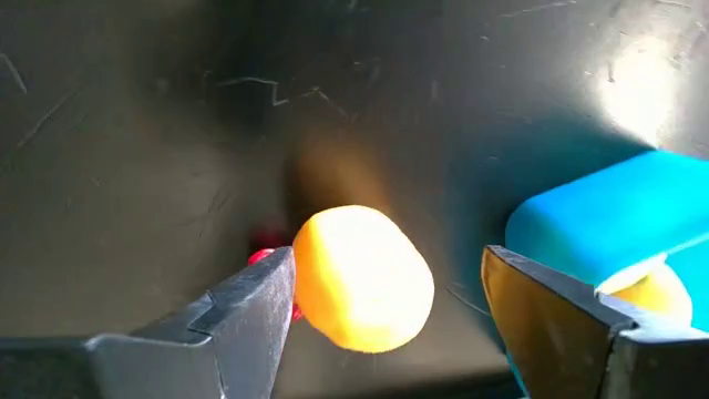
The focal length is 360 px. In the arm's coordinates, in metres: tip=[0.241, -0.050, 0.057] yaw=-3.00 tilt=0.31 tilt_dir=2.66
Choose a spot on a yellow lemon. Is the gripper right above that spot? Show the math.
Yellow lemon: at (362, 273)
Where the gripper would land: (347, 168)
Error right in the picture ~ -0.006 m (measured in the arm's xy plane; from this camera angle, the point appears right of the landing spot)
Error up in the picture ~ -0.019 m
Picture right, in the arm's axes = (cos(yaw), sin(yaw)) = (cos(-3.00), sin(-3.00)) = (-0.990, -0.141)
Picture up, in the arm's axes = (-sin(yaw), cos(yaw)) = (0.141, -0.990)
Move = error right * picture right + error up * picture up = -0.006 * (-0.990, -0.141) + (-0.019) * (0.141, -0.990) = (0.003, 0.020) m
Target = tip + move = (0.241, -0.050) + (0.003, 0.020) = (0.244, -0.030) m
Length of the move = sqrt(0.003**2 + 0.020**2) = 0.02022 m
Lined up (within 0.02 m)? 0.02022 >= 0.02, so no
